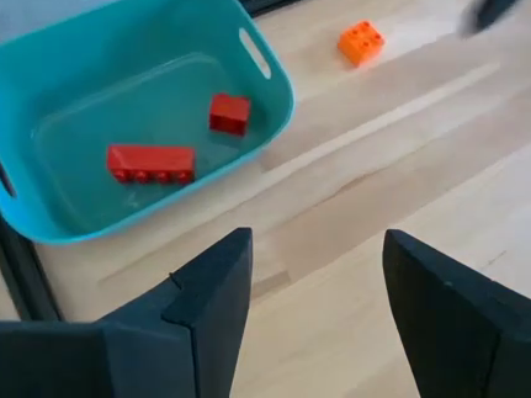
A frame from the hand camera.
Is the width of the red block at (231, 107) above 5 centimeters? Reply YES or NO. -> NO
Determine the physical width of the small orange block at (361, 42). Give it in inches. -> 1.4 inches
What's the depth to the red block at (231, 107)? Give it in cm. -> 33.4 centimeters
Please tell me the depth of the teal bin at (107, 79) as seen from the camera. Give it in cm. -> 34.7 centimeters
